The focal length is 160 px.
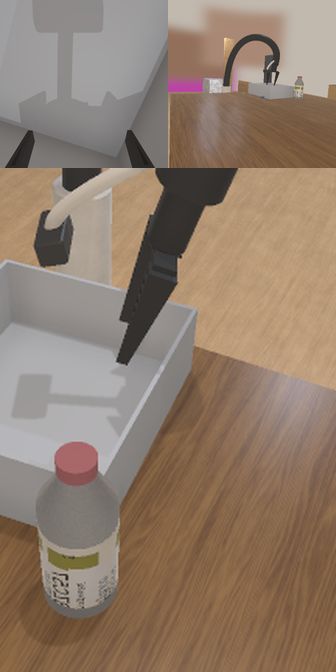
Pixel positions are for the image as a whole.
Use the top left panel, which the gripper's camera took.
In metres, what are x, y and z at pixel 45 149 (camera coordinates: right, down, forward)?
(-0.040, 0.069, 0.162)

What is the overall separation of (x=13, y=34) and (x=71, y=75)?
0.239ft

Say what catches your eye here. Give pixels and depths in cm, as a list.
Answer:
- bin (76, 79): 17.2 cm

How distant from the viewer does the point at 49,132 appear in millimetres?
186

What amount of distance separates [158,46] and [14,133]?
0.180 metres

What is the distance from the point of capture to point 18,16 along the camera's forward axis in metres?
0.157

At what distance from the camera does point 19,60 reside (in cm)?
16.6

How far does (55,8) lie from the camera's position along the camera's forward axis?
156 mm

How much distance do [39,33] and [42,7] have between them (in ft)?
0.081

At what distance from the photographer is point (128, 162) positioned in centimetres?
16.5

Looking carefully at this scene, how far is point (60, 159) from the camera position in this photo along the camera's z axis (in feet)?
0.515

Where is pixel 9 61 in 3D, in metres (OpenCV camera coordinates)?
(-0.080, -0.024, 0.166)

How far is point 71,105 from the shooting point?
0.179 metres

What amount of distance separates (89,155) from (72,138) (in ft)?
0.091

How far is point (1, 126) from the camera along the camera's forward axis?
0.562 feet
